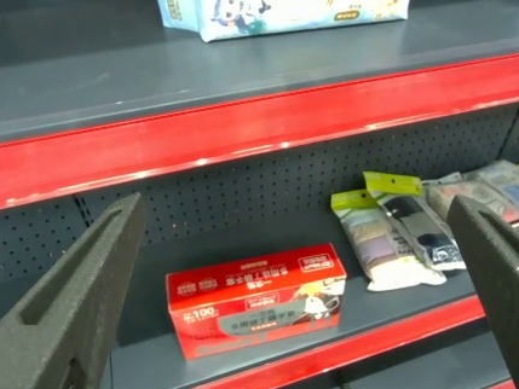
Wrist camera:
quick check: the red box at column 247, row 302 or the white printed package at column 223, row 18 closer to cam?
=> the white printed package
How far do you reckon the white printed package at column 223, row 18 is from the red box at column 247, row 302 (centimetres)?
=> roughly 32.4 centimetres
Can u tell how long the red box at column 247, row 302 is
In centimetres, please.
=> roughly 22.8 centimetres
